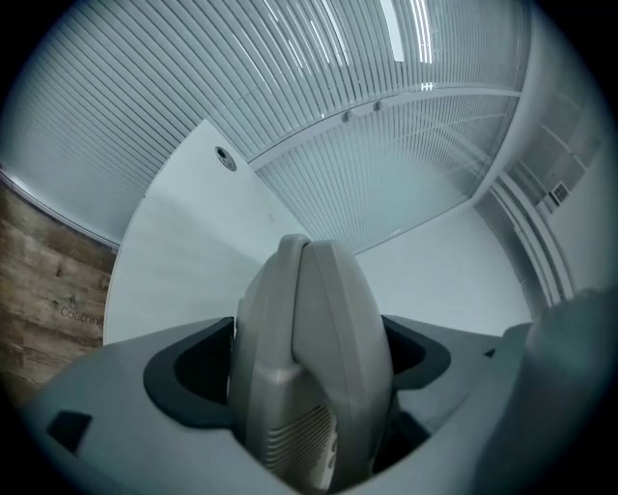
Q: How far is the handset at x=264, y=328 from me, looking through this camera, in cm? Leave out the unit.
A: 7.6
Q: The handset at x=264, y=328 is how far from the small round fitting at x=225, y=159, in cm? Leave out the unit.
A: 35.3
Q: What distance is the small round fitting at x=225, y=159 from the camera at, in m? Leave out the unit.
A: 0.272
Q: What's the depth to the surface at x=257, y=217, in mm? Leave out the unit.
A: 316
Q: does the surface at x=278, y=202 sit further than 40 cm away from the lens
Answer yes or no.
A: yes
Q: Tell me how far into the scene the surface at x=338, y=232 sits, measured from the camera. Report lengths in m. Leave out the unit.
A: 0.917
